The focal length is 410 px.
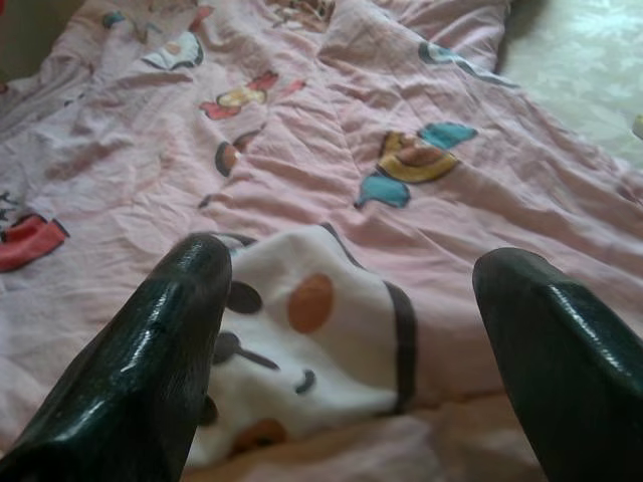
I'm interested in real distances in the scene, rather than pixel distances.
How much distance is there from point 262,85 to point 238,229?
31.7cm

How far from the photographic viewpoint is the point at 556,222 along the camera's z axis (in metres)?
0.272

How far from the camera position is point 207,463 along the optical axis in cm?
18.7

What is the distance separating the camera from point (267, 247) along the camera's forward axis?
24.0 cm

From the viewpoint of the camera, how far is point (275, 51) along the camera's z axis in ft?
1.912

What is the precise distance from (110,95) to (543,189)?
1.713 ft

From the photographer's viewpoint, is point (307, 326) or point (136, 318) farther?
point (307, 326)

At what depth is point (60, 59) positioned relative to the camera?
0.674 meters

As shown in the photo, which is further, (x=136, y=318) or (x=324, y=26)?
(x=324, y=26)

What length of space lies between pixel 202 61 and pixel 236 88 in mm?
131

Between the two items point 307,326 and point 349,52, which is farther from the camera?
point 349,52

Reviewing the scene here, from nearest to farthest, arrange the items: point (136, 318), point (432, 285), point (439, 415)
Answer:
point (136, 318) < point (439, 415) < point (432, 285)

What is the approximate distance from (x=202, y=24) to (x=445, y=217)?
63.8cm

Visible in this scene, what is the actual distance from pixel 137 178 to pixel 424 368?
0.352m

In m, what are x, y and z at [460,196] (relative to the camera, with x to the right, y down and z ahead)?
(0.100, -0.033, 0.293)

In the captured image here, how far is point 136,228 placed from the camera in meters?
0.359

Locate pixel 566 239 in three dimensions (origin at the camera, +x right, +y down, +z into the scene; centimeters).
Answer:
(15.9, -0.1, 26.4)

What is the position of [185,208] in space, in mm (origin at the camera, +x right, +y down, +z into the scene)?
(-126, -30, 370)

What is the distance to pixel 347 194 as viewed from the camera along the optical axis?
0.305 m

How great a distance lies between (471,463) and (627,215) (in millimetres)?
201

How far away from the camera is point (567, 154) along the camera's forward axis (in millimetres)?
317

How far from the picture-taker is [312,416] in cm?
19.2

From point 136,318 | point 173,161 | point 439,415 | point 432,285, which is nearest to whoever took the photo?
point 136,318
